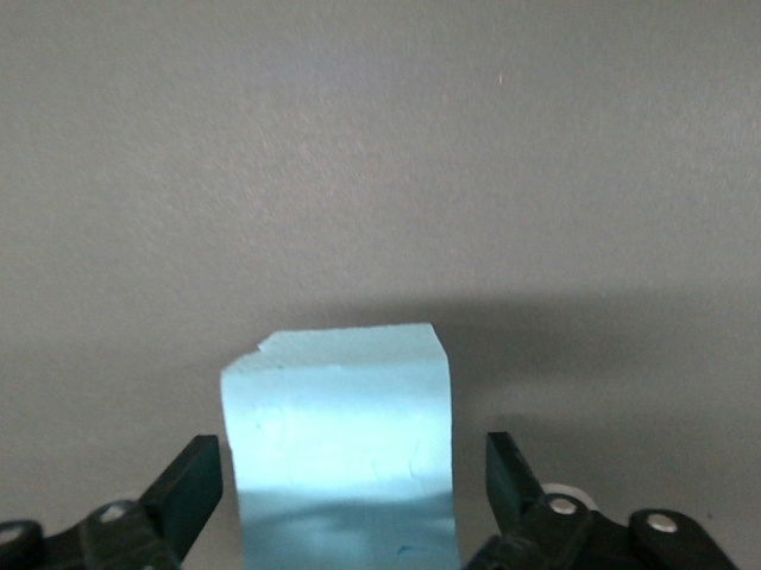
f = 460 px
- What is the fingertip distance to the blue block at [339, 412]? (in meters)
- 0.059 meters
